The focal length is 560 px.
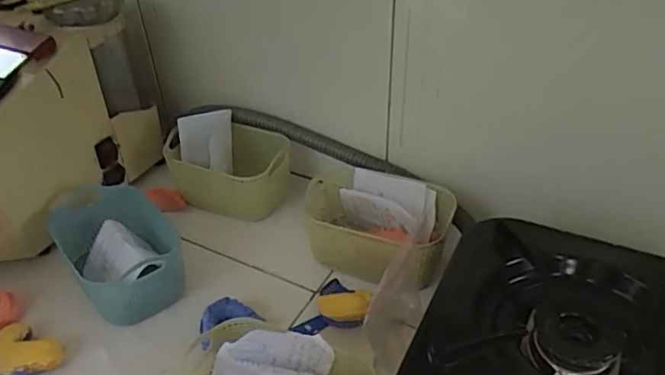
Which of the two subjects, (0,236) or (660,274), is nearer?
(660,274)

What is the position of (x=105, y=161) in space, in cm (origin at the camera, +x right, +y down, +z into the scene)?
(-31.1, -3.6, 75.1)

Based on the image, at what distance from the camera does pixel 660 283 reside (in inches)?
19.49

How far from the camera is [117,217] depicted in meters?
0.688

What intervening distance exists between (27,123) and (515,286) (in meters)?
0.583

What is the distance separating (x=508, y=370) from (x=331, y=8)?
86.2 cm

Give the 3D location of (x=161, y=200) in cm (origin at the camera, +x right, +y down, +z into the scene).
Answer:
(-24.2, 1.8, 77.7)

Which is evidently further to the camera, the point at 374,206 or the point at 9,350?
the point at 374,206

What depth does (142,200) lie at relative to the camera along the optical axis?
0.692 meters

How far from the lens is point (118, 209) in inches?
27.02

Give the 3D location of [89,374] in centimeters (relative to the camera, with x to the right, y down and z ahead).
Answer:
(-26.0, 20.0, 57.2)

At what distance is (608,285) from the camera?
0.501 meters

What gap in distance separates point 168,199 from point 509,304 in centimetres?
47.9

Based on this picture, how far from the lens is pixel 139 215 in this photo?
69.3 centimetres

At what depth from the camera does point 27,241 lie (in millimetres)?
682

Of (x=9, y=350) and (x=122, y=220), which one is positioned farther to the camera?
(x=122, y=220)

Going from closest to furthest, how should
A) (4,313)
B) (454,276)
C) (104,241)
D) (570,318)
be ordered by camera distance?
(570,318)
(454,276)
(4,313)
(104,241)

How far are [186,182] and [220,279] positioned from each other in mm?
147

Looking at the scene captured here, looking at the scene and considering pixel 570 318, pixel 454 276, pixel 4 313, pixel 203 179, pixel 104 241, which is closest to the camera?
pixel 570 318

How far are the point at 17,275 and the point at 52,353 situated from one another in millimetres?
170

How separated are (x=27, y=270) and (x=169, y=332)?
0.755 feet

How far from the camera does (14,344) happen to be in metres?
0.560

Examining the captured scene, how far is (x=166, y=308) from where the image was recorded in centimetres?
62.7
